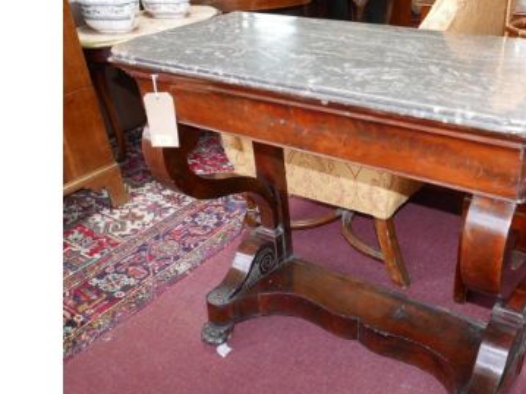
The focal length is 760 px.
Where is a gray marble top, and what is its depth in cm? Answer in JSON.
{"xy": [389, 69], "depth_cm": 146.0}
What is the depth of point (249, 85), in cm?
145.0
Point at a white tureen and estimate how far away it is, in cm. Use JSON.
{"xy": [109, 6], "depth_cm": 247.1}
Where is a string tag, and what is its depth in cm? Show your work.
Location: (161, 117)
Edges: (153, 73), (167, 147)
Span in pixels = √((167 − 153)² + (147 − 73)²) = 75 px
True span ≈ 16.1 cm
Distance = focal length × true span / span in pixels = 760 × 16.1 / 75 = 163.1 cm
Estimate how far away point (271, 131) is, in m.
1.517
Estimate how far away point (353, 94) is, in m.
1.360
